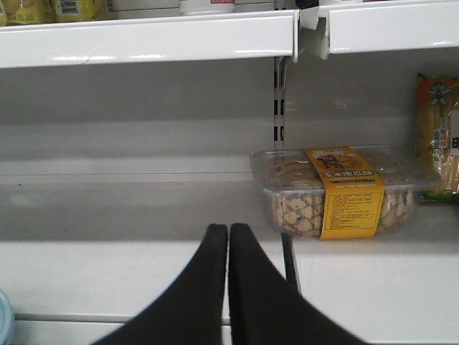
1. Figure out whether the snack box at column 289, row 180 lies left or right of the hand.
Right
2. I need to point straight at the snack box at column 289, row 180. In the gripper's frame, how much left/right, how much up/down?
Right 0.085 meters; down 0.127 meters
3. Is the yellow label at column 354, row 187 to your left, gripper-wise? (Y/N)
N
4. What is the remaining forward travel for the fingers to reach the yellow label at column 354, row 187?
~0.303 meters
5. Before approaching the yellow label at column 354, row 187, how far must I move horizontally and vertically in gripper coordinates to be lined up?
Right 0.159 meters; down 0.119 meters
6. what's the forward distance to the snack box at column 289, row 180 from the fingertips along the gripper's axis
~0.344 meters
